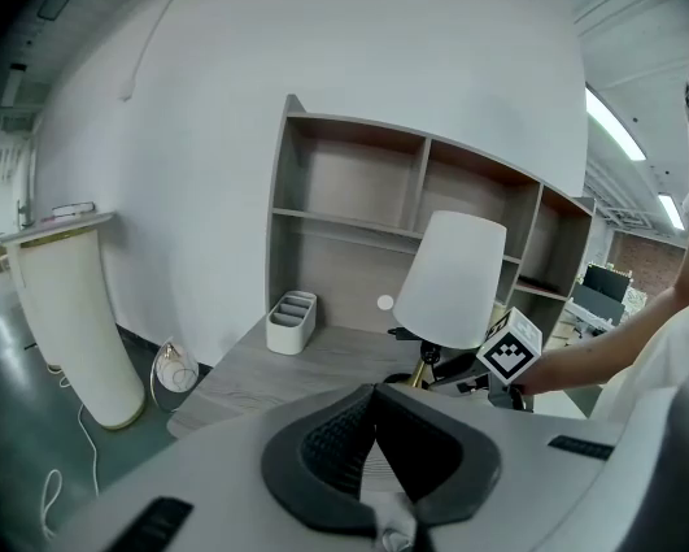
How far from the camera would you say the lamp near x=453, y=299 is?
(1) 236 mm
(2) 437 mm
1
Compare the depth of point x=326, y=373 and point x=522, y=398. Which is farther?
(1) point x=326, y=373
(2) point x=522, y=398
1
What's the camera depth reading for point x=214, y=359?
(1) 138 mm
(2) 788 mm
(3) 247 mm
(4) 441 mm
2
